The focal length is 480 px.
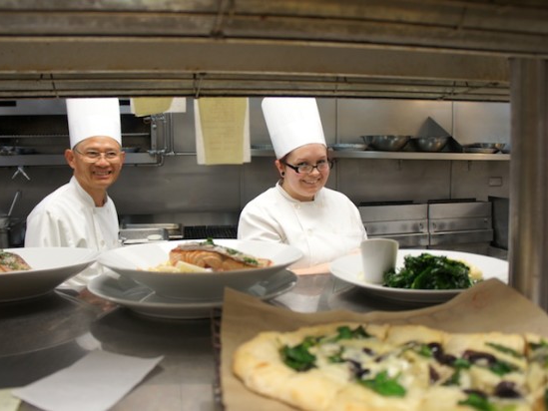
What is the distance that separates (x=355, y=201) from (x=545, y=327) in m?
4.00

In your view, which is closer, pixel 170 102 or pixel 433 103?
pixel 170 102

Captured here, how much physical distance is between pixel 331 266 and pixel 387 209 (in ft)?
9.63

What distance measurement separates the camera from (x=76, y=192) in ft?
9.23

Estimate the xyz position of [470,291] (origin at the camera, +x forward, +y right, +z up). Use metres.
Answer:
(0.98, 0.40, -0.18)

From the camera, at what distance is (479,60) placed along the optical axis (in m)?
1.06

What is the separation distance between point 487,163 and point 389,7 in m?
4.98

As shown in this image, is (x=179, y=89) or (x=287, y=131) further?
(x=287, y=131)

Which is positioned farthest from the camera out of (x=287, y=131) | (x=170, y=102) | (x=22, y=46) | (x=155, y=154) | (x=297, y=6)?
(x=155, y=154)

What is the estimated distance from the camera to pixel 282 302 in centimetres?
118

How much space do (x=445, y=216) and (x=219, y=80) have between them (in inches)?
151

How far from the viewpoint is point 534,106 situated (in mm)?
825

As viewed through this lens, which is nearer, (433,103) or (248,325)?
(248,325)

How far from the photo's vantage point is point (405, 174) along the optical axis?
4987mm

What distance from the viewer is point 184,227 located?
4253 millimetres

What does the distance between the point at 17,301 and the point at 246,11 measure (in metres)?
1.00

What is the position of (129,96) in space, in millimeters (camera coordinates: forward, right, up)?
(1113, -339, 256)

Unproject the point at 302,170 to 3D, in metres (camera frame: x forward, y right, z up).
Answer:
(2.85, 0.17, 0.21)

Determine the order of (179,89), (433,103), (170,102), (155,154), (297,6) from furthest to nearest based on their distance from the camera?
1. (433,103)
2. (155,154)
3. (170,102)
4. (179,89)
5. (297,6)

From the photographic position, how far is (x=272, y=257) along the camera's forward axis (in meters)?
1.41

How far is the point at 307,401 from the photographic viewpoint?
66 cm

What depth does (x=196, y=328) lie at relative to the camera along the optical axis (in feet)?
3.38

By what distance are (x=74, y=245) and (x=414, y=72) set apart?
2.20 metres
